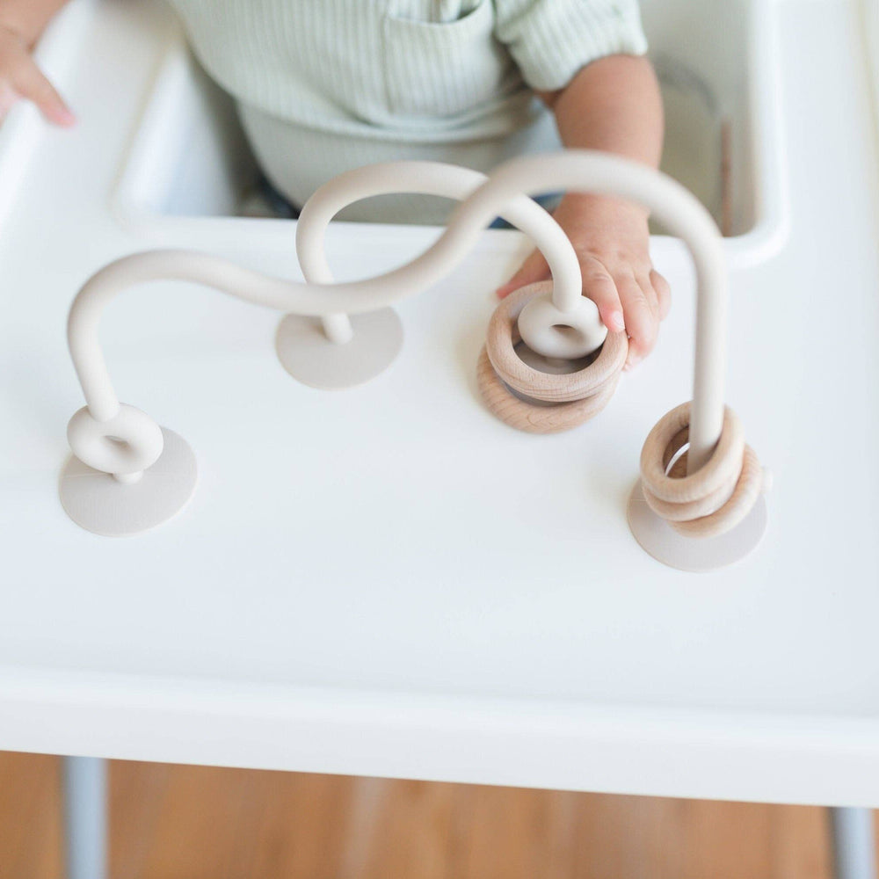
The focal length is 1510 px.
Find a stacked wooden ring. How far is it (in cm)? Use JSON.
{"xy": [538, 387], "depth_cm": 62.7}
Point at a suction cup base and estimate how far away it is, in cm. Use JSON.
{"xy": [131, 497], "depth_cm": 63.4}
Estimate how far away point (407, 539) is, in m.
0.62
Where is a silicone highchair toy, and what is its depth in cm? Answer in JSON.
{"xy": [541, 314], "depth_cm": 61.4}
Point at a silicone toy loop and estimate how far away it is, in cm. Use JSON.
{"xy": [115, 440], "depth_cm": 62.0}
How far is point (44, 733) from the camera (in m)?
0.60
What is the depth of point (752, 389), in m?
0.65
